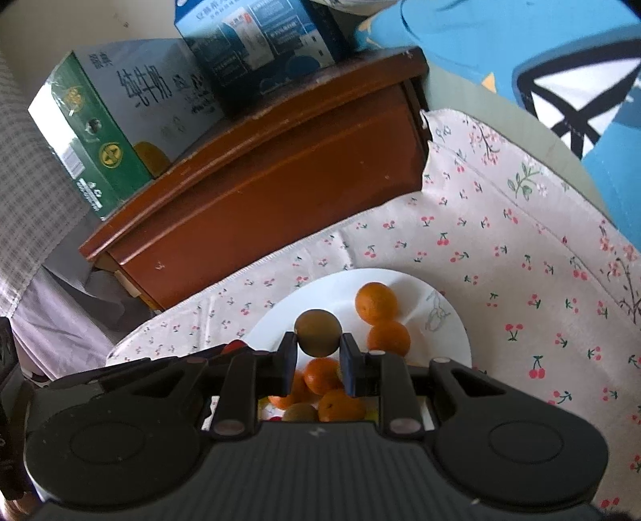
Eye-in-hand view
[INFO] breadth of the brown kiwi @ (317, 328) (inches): 0.9
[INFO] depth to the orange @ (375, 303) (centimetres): 22.3
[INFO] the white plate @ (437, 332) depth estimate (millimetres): 204
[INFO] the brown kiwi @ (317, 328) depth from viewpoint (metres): 0.143
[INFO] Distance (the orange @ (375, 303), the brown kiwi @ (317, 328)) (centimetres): 9.1
